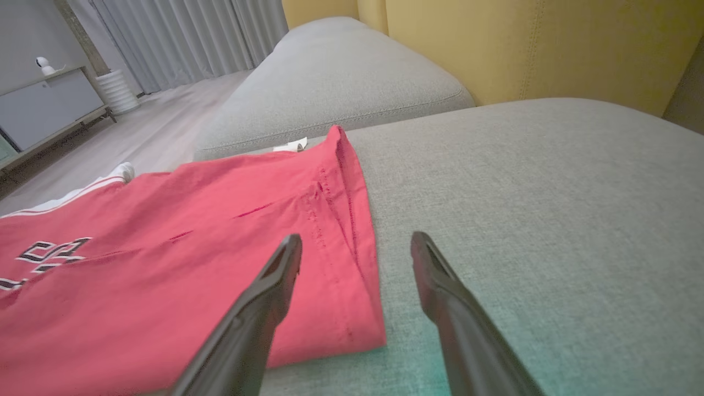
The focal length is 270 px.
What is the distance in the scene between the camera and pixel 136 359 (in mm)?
118

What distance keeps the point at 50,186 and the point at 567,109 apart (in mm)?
2289

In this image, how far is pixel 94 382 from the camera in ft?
0.370

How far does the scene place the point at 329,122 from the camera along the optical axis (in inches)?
18.62

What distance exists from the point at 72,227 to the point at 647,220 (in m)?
0.412

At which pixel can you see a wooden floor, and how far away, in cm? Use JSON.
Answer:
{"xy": [165, 121], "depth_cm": 204.8}

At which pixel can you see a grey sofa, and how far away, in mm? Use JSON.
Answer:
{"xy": [550, 193], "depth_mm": 175}

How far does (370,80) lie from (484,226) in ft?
1.501

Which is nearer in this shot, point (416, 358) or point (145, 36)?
point (416, 358)

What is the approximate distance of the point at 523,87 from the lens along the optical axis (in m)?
0.422

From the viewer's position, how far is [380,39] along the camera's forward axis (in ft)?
2.830

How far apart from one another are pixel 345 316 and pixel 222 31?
3.787 meters

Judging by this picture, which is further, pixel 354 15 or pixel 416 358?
pixel 354 15

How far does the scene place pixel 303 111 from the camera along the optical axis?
48.9 centimetres

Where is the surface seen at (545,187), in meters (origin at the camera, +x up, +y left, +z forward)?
(0.022, -0.130, 0.180)

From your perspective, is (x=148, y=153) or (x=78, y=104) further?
(x=78, y=104)

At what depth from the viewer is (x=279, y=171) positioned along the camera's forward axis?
23.4 centimetres

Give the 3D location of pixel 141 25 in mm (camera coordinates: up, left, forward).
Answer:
(2096, 2278, 2794)

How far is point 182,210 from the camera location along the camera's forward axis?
0.214 meters

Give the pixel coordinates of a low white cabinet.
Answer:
[49, 104]

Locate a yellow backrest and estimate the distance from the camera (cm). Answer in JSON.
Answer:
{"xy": [550, 44], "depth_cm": 37.4}
